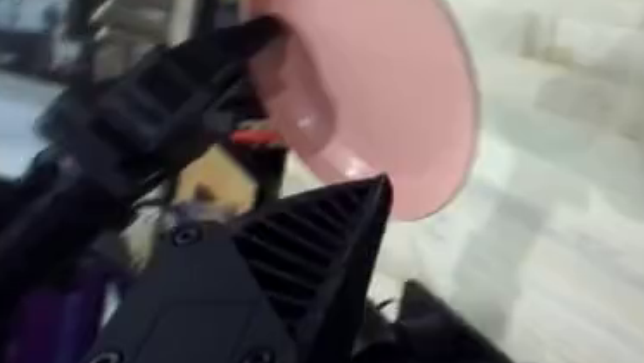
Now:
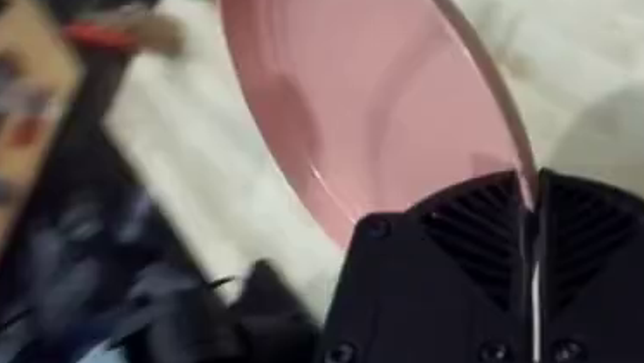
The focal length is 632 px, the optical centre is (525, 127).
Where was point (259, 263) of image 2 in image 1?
[408, 284]
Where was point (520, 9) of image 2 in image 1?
[554, 14]
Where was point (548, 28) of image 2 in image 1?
[578, 21]
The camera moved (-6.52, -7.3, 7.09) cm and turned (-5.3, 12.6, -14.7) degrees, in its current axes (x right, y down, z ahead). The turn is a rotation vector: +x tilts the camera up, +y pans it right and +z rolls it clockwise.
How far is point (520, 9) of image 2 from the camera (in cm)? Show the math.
Same point in image 1: (554, 14)
Lens distortion: small
With the camera's turn undone = (554, 14) rotated by (5.3, -12.6, 14.7) degrees = (451, -55)
Shift in x = 451 - 520 = -69 px
Pixels from centre = 451 - 525 = -74 px
Depth = (focal length * move right - pixels from centre * move ahead) / shift = (632 * (-6.52) - (-74) * 7.09) / (-69) = (-4120.64 - (-524.66)) / (-69) = -3595.98 / (-69) = 52.1 cm
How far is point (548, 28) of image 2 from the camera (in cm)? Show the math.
Same point in image 1: (578, 21)
Lens distortion: small
With the camera's turn undone = (578, 21) rotated by (5.3, -12.6, 14.7) degrees = (473, -41)
Shift in x = 473 - 548 = -75 px
Pixels from centre = 473 - 525 = -52 px
Depth = (focal length * move right - pixels from centre * move ahead) / shift = (632 * (-6.52) - (-52) * 7.09) / (-75) = (-4120.64 - (-368.68)) / (-75) = -3751.96 / (-75) = 50.0 cm
